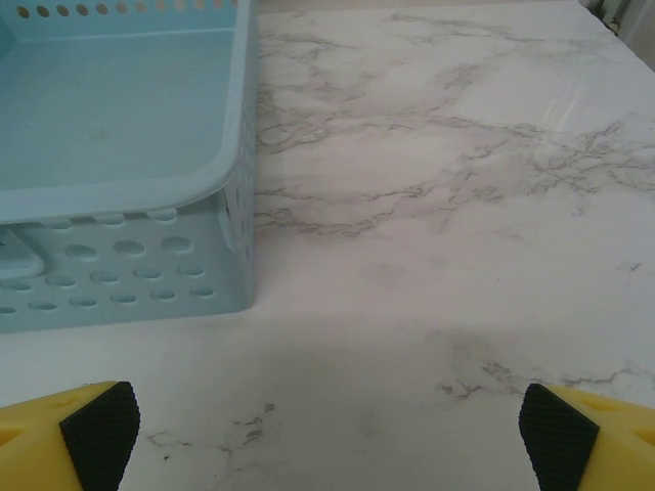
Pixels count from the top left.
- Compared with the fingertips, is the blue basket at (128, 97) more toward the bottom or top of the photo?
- top
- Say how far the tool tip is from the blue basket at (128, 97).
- ~10.1 in
